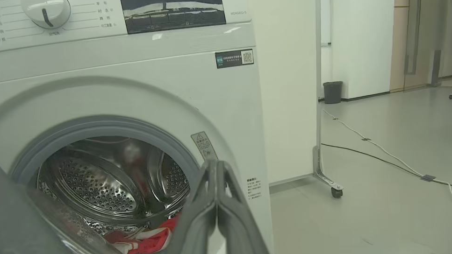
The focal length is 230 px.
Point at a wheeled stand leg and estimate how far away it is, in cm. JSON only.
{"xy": [318, 172], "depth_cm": 108.5}
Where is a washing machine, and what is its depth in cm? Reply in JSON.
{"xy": [91, 64], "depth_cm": 25.6}
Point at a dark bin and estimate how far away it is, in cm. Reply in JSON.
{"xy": [333, 87], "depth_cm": 249.9}
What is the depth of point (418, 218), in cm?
81.1
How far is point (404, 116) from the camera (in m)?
1.819
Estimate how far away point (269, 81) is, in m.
0.910
